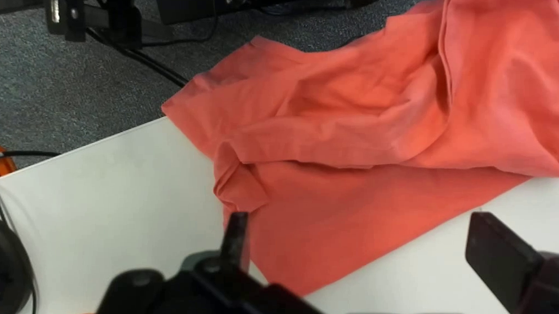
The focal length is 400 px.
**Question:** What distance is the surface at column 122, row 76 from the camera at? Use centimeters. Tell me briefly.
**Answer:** Depth: 125.1 cm.

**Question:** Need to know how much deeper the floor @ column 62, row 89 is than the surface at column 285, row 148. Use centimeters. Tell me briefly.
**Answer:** The floor @ column 62, row 89 sits 95.7 cm further back.

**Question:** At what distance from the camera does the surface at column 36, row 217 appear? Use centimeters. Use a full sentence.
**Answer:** The camera is 48.2 cm from the surface at column 36, row 217.

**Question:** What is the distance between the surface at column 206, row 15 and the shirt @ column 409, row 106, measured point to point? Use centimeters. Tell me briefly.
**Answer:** approx 87.7 cm

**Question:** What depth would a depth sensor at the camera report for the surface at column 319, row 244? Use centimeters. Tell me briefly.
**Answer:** It's roughly 42.8 cm from the lens.

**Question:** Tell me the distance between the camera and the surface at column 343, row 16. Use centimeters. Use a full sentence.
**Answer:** The camera is 105.3 cm from the surface at column 343, row 16.

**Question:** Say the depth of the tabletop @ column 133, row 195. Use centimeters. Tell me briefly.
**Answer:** Looks like 45.2 cm.

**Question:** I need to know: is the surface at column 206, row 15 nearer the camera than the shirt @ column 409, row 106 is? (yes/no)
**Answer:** no

